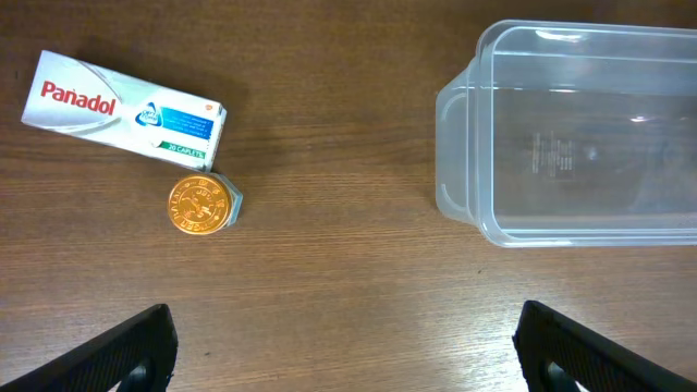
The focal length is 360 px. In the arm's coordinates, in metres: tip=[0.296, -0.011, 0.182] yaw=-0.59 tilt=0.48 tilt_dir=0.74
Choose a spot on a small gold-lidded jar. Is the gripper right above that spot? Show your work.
Small gold-lidded jar: pixel (204, 201)
Going straight down, the gripper lands at: (318, 240)
Error right in the image ≈ -0.075 m
Error up in the image ≈ 0.031 m
Image right, in the arm's axes = (cos(yaw), sin(yaw)) = (cos(-0.59), sin(-0.59)) = (0.831, -0.556)
Image up, in the arm's axes = (-sin(yaw), cos(yaw)) = (0.556, 0.831)
Move = error right × image right + error up × image up = -0.075 × (0.831, -0.556) + 0.031 × (0.556, 0.831) = (-0.045, 0.067) m
Target = tip + move = (0.296, -0.011) + (-0.045, 0.067) = (0.251, 0.056) m
Length of the move = √((-0.045)² + 0.067²) = 0.081 m
Lined up (within 0.02 m)? 0.081 ≥ 0.02, so no
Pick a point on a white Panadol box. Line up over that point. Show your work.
White Panadol box: pixel (93, 103)
Going straight down, the gripper lands at: (318, 240)
Error right in the image ≈ -0.155 m
Error up in the image ≈ 0.097 m
Image right, in the arm's axes = (cos(yaw), sin(yaw)) = (cos(-0.59), sin(-0.59)) = (0.831, -0.556)
Image up, in the arm's axes = (-sin(yaw), cos(yaw)) = (0.556, 0.831)
Move = error right × image right + error up × image up = -0.155 × (0.831, -0.556) + 0.097 × (0.556, 0.831) = (-0.075, 0.167) m
Target = tip + move = (0.296, -0.011) + (-0.075, 0.167) = (0.221, 0.156) m
Length of the move = √((-0.075)² + 0.167²) = 0.183 m
Already lined up (within 0.02 m)? 0.183 ≥ 0.02, so no
